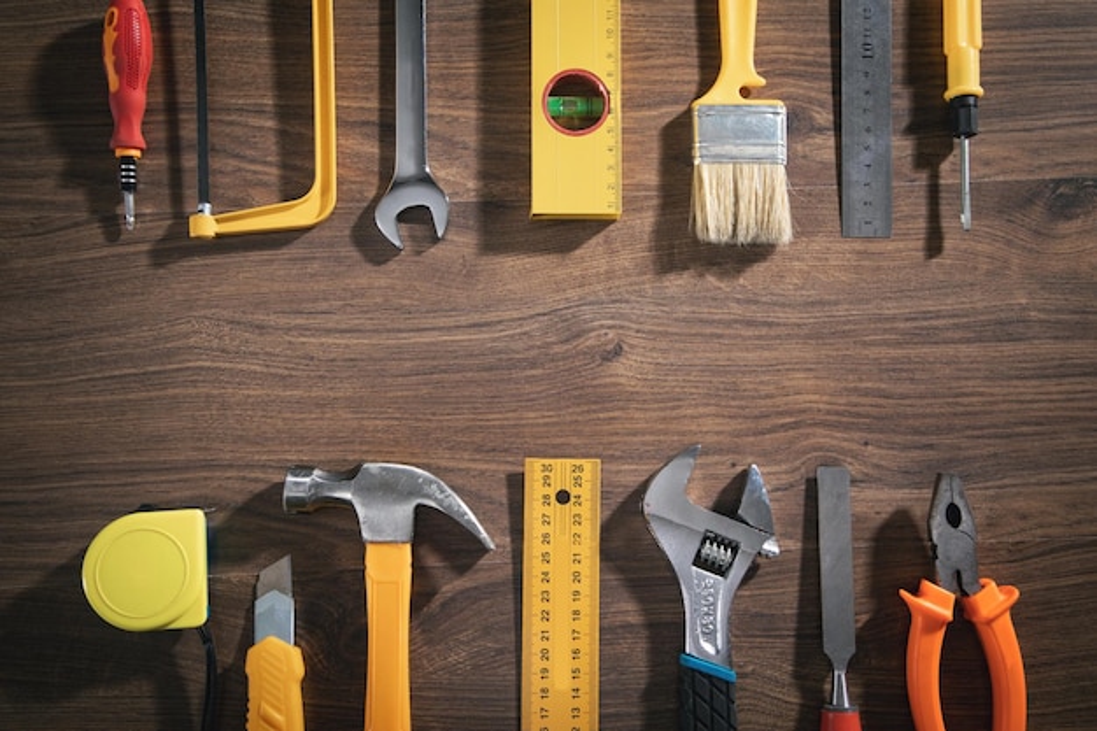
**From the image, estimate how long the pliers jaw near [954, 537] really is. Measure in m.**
I'd say 0.060 meters.

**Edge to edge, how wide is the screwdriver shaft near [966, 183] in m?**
About 0.005 meters across.

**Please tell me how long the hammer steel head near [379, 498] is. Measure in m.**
I make the hammer steel head near [379, 498] about 0.099 meters.

